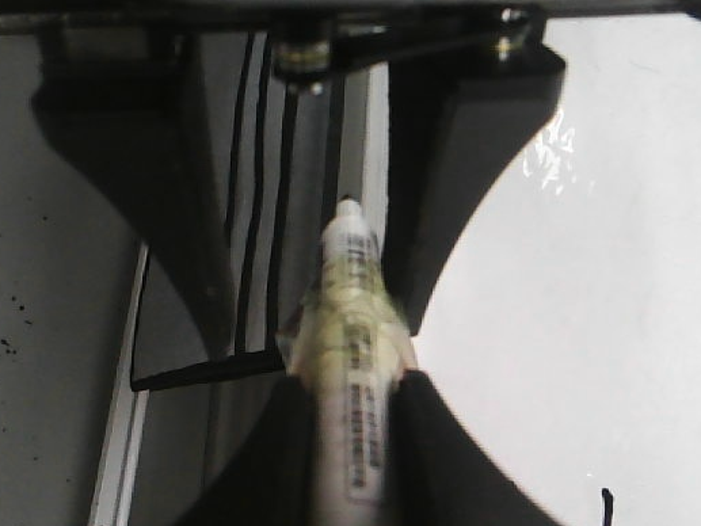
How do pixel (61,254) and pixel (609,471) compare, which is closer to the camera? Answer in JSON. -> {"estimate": "pixel (609,471)"}
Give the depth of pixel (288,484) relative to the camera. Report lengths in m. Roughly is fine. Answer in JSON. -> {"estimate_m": 0.08}
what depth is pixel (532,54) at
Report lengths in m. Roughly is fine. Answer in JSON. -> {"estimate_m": 0.10}
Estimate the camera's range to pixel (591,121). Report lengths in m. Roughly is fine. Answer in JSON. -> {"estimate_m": 0.33}
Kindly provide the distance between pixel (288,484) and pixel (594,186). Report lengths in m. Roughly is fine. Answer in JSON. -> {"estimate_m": 0.27}
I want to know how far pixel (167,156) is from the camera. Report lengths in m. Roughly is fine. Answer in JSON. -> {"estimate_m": 0.11}
